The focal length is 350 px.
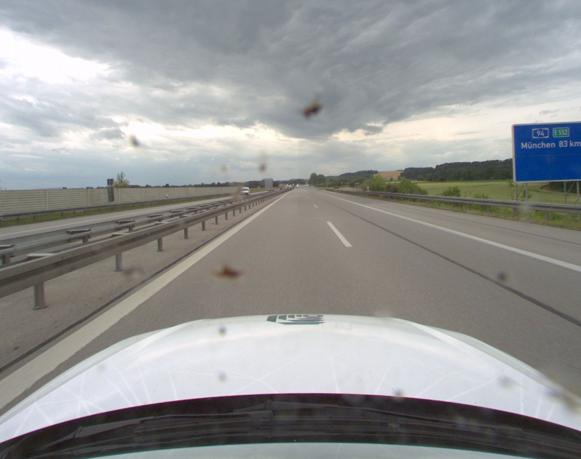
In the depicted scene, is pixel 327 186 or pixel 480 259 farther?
pixel 327 186

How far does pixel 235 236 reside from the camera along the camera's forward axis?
34.7 feet

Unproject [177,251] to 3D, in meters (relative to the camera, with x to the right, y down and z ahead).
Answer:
(-2.66, 0.50, 8.32)

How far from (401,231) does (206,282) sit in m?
7.33

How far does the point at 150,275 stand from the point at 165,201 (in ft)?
132

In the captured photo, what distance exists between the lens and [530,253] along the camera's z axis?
24.4 feet

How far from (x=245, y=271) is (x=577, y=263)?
6.11 m

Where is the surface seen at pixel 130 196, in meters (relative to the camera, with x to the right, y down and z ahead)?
(-17.96, -3.68, 38.68)

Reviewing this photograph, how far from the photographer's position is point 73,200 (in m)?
29.4

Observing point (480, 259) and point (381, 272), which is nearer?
point (381, 272)

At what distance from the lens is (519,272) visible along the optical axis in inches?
232

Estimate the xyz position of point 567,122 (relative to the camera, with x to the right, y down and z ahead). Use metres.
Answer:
(13.06, -4.96, 15.75)

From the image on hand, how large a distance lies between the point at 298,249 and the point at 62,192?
27.5 metres

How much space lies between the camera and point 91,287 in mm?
5519

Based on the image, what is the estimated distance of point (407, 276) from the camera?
5.74 m

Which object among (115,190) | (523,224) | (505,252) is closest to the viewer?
(505,252)

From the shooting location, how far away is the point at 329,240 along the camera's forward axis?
380 inches

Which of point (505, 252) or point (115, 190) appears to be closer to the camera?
point (505, 252)

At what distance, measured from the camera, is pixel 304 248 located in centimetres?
845

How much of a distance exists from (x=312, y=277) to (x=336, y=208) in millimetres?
16942

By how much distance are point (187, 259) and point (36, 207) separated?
2466 cm

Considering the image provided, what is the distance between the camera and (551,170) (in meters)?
16.1

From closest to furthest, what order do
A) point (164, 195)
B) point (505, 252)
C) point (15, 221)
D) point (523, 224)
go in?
1. point (505, 252)
2. point (523, 224)
3. point (15, 221)
4. point (164, 195)
